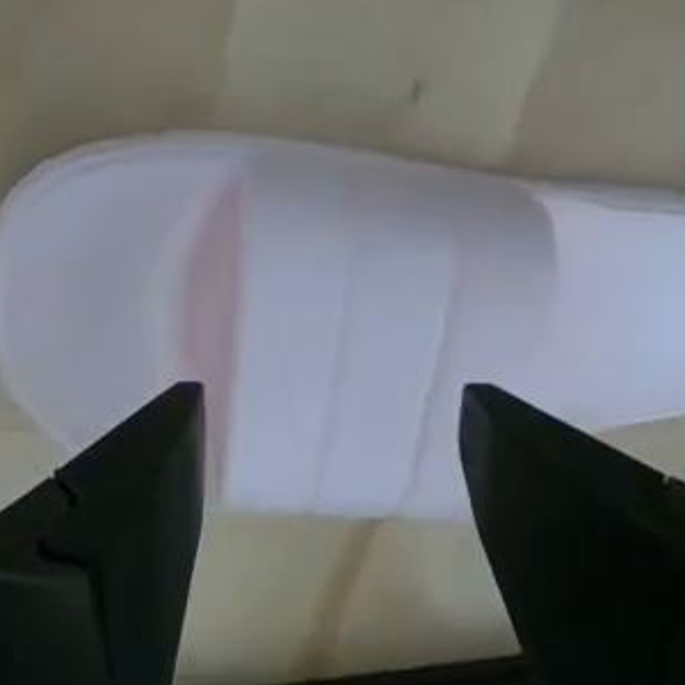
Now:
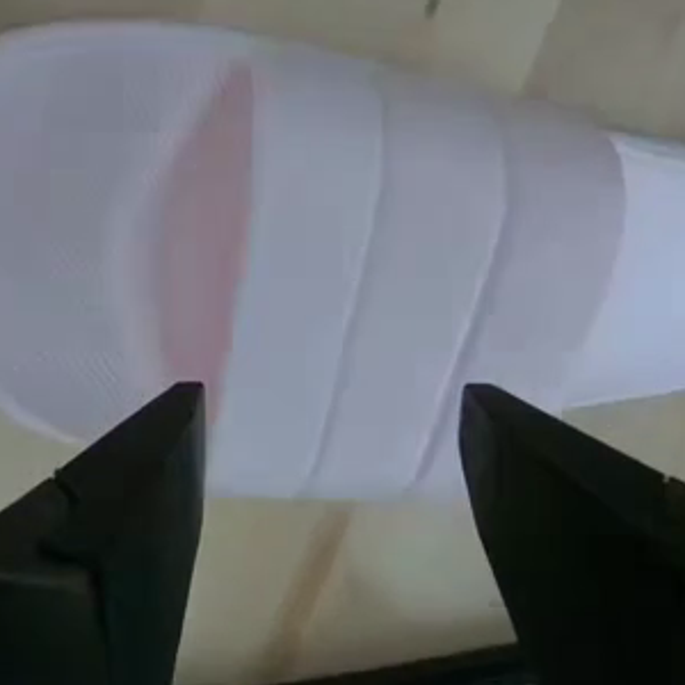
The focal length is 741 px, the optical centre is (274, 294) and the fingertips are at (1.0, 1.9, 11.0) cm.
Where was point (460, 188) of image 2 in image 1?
[410, 252]
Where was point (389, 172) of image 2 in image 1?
[354, 240]
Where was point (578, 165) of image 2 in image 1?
[509, 225]
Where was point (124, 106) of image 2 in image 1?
[149, 205]
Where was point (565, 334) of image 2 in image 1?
[533, 363]
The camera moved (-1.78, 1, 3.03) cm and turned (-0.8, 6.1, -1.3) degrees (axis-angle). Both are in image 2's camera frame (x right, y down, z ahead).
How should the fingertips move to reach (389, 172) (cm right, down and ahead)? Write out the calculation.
Same point in image 1: (354, 240)
Lens distortion: small
Corrected for the turn = (354, 240) rotated by (0.8, -6.1, 1.3) degrees = (276, 231)
Shift in x = 276 - 389 = -113 px
Pixels from centre = 276 - 274 = 2 px
Depth = (focal length · move right - pixels from centre · move ahead) / shift = (741 · (-1.78) - 2 · 3.03) / (-113) = (-1318.98 - 6.06) / (-113) = -1325.04 / (-113) = 11.7 cm
Right of the camera = (x - centre x) · depth / focal length = (389 - 274) · 11.7 / 741 = 1.8 cm
Down from the camera = (y - centre y) · depth / focal length = (172 - 294) · 11.7 / 741 = -1.9 cm
From the fingertips = (right, down, depth) - fingertips = (1.8, -1.9, 11.7) - (1.0, 1.9, 11.0) = (0.8, -3.8, 0.7) cm
If I closed now, would that point be between the fingertips? no
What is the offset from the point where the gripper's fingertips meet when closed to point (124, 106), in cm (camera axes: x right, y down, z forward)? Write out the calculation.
Same point in image 1: (149, 205)
Lens distortion: small
Corrected for the turn = (149, 205) rotated by (0.8, -6.1, 1.3) degrees = (68, 188)
Shift in y = 188 - 106 = 82 px
Pixels from centre = 188 - 294 = -106 px
Depth = (focal length · move down - pixels from centre · move ahead) / shift = (741 · 1 - (-106) · 3.03) / 82 = (741 - (-321.18)) / 82 = 1062.18 / 82 = 13.0 cm
Right of the camera = (x - centre x) · depth / focal length = (124 - 274) · 13.0 / 741 = -2.6 cm
Down from the camera = (y - centre y) · depth / focal length = (106 - 294) · 13.0 / 741 = -3.3 cm
From the fingertips = (right, down, depth) - fingertips = (-2.6, -3.3, 13.0) - (1.0, 1.9, 11.0) = (-3.6, -5.2, 2.0) cm
If I closed now, would that point be between the fingertips? no
